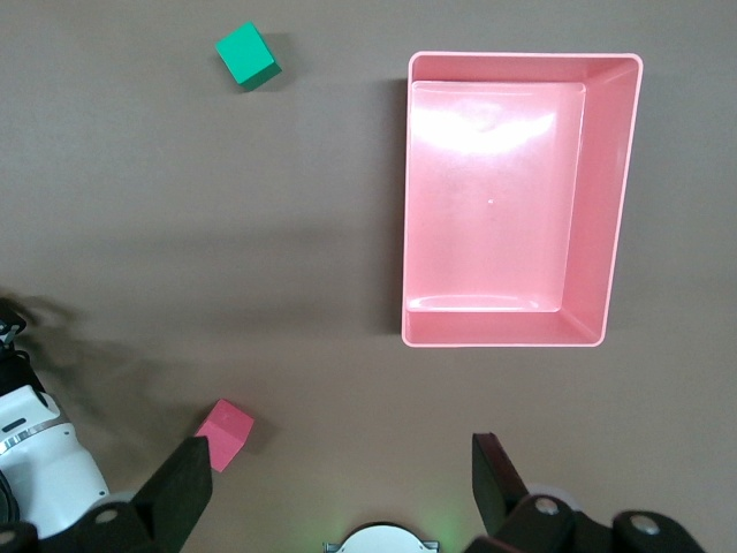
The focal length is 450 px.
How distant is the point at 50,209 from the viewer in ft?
1.912

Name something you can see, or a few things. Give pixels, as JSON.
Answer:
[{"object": "pink bin", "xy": [411, 195]}]

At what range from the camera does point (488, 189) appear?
0.581 m

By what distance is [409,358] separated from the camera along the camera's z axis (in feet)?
2.100

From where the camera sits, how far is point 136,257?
1.971ft

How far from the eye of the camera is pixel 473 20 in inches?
20.76

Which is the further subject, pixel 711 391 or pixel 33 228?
pixel 711 391

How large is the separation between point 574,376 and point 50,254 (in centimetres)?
75.4

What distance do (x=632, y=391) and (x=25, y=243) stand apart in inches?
34.67

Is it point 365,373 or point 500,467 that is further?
point 365,373

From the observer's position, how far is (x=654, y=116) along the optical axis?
556 mm

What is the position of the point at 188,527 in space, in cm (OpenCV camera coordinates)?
(-5.5, 7.4, 13.2)

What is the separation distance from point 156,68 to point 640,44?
0.590 metres

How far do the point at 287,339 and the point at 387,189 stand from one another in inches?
9.88

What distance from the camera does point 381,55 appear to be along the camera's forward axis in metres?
0.537

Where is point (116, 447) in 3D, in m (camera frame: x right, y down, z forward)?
(-0.390, 0.260, 0.677)

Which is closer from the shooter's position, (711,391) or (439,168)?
(439,168)

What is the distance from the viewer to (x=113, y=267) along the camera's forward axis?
1.983 ft
